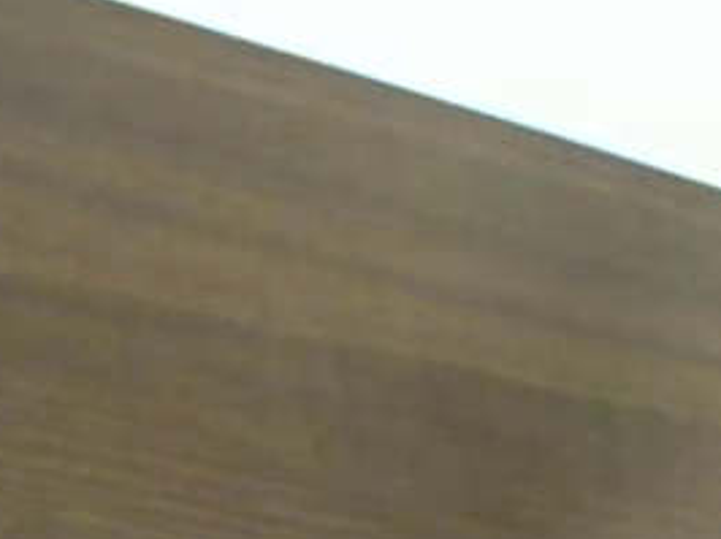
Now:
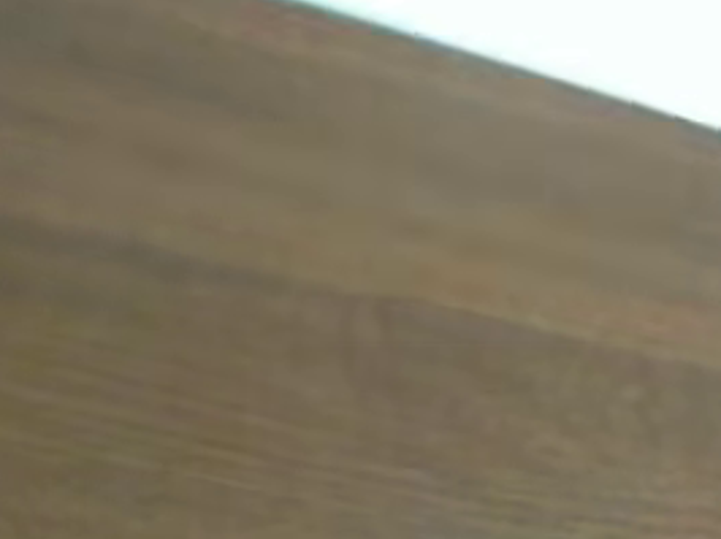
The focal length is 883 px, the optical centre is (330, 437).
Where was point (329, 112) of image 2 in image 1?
[284, 159]
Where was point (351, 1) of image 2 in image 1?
[305, 47]
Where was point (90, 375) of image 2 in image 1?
[40, 430]
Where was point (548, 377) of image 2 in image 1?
[507, 425]
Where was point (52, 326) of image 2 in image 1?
[0, 379]
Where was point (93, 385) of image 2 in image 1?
[43, 441]
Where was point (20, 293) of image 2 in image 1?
out of view
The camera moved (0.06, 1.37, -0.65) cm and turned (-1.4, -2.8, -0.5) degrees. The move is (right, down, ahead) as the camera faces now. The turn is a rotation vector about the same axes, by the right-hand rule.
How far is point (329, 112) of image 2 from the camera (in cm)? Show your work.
In image 1: (284, 159)
Lens distortion: small
With the camera's turn undone = (284, 159) rotated by (1.4, 2.8, 0.5) degrees = (330, 135)
Shift in y = 135 − 112 = 23 px
Pixels from centre = 135 − 437 = -302 px
Depth = (focal length × move down − pixels from centre × move ahead) / shift = (883 × 1.37 − (-302) × (-0.65)) / 23 = (1209.71 − 196.3) / 23 = 1013.41 / 23 = 44.1 cm
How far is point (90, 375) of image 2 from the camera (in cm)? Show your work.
In image 1: (40, 430)
Lens distortion: small
With the camera's turn undone = (40, 430) rotated by (1.4, 2.8, 0.5) degrees = (87, 406)
Shift in y = 406 − 375 = 31 px
Pixels from centre = 406 − 437 = -31 px
Depth = (focal length × move down − pixels from centre × move ahead) / shift = (883 × 1.37 − (-31) × (-0.65)) / 31 = (1209.71 − 20.15) / 31 = 1189.56 / 31 = 38.4 cm
